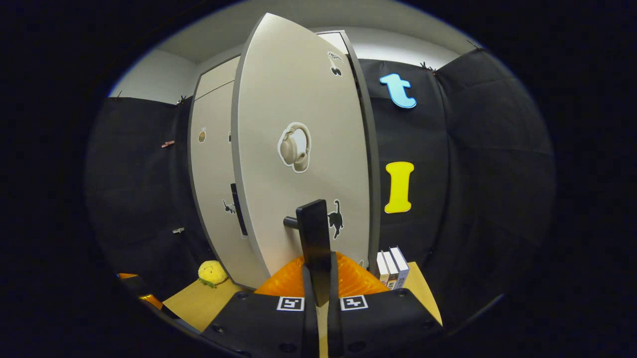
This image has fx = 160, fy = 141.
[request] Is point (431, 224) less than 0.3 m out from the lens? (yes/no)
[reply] no
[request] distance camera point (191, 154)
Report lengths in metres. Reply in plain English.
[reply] 0.375 m or so.
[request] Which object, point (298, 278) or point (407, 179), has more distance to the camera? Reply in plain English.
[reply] Point (407, 179) is more distant.
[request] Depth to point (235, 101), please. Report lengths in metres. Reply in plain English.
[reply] Roughly 0.100 m.
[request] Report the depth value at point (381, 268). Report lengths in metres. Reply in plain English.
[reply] Somewhere near 0.403 m.
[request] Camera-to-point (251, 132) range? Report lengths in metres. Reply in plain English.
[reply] The camera is 0.110 m from point (251, 132).
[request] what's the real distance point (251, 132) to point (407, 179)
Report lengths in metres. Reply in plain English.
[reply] approx 0.796 m
